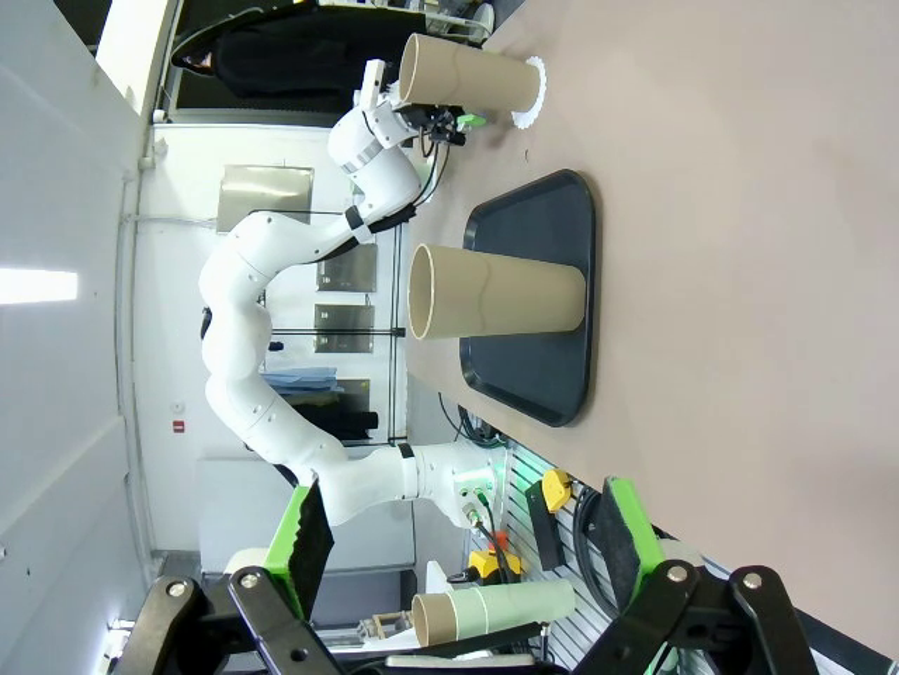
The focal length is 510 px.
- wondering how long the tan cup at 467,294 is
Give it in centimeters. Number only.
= 16.9
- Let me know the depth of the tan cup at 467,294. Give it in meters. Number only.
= 0.427
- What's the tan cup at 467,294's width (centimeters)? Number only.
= 7.0
